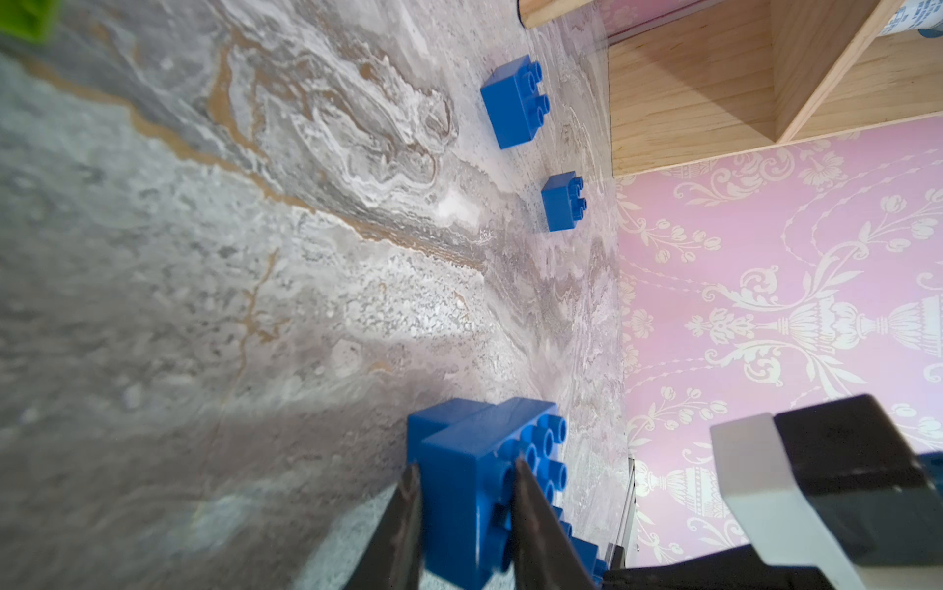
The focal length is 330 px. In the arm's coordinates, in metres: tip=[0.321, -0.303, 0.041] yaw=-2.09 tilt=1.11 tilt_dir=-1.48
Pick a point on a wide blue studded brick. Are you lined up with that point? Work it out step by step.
Wide blue studded brick: pixel (565, 205)
Spot straight below the gripper: (393, 455)
Gap right in the picture ≈ 0.157 m
Gap up in the picture ≈ 0.118 m
Picture right, in the arm's axes = (cos(yaw), sin(yaw)) = (cos(-2.09), sin(-2.09)) = (-0.496, -0.868)
Picture up, in the arm's axes = (-sin(yaw), cos(yaw)) = (0.868, -0.496)
Move = gap right * picture right + gap up * picture up = 0.157 * (-0.496, -0.868) + 0.118 * (0.868, -0.496) = (0.025, -0.195) m
Goal = tip + move = (0.321, -0.303) + (0.025, -0.195) = (0.346, -0.498) m
Distance to move = sqrt(0.025^2 + (-0.195)^2) = 0.197 m
Lined up (within 0.02 m)? 0.197 >= 0.02, so no
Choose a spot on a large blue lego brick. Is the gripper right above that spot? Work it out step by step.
Large blue lego brick: pixel (518, 107)
Spot straight below the gripper: (393, 455)
Gap right in the picture ≈ 0.068 m
Gap up in the picture ≈ 0.143 m
Picture right, in the arm's axes = (cos(yaw), sin(yaw)) = (cos(-2.09), sin(-2.09)) = (-0.496, -0.868)
Picture up, in the arm's axes = (-sin(yaw), cos(yaw)) = (0.868, -0.496)
Move = gap right * picture right + gap up * picture up = 0.068 * (-0.496, -0.868) + 0.143 * (0.868, -0.496) = (0.090, -0.130) m
Goal = tip + move = (0.321, -0.303) + (0.090, -0.130) = (0.411, -0.433) m
Distance to move = sqrt(0.090^2 + (-0.130)^2) = 0.158 m
Lined up (within 0.02 m)? 0.158 >= 0.02, so no
